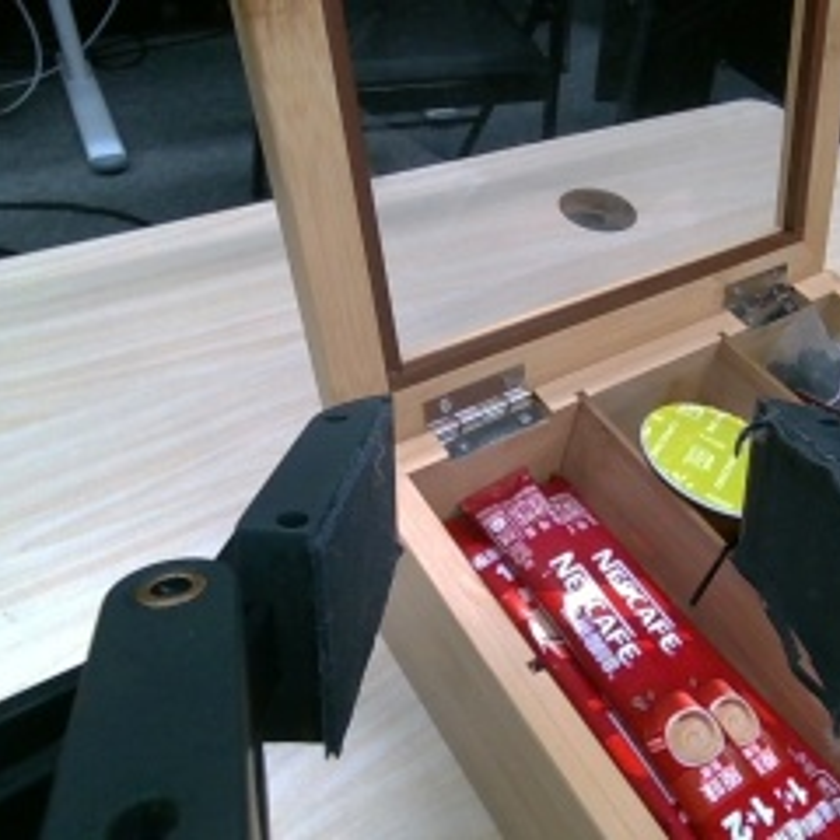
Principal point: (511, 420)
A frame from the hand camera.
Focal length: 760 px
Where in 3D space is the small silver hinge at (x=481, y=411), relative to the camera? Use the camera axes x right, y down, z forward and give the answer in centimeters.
(-0.9, -0.3, 24.4)
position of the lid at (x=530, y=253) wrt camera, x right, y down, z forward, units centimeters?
(0.6, -5.4, 24.6)
